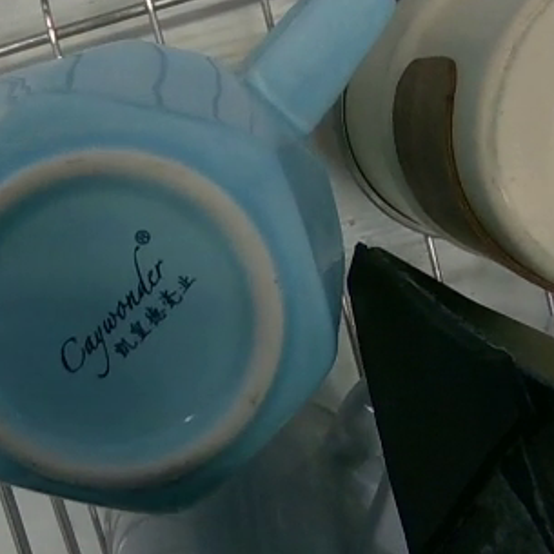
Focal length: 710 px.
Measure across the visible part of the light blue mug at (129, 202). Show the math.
True size ≈ 6.9 cm
Endpoints: (80, 497), (156, 44)
Size in pixels = √((156 − 80)² + (497 − 44)²) = 459 px
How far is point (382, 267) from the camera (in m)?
0.129
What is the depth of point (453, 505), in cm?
9.6
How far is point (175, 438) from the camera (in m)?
0.093
